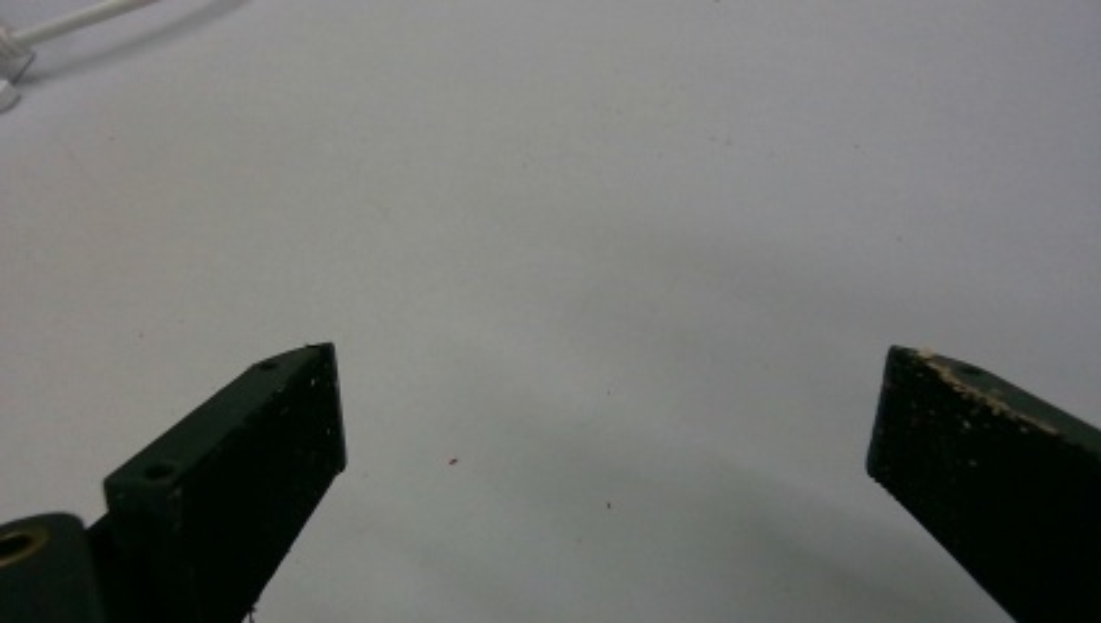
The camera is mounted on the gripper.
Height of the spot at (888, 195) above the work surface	0 millimeters
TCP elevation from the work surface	31 millimeters
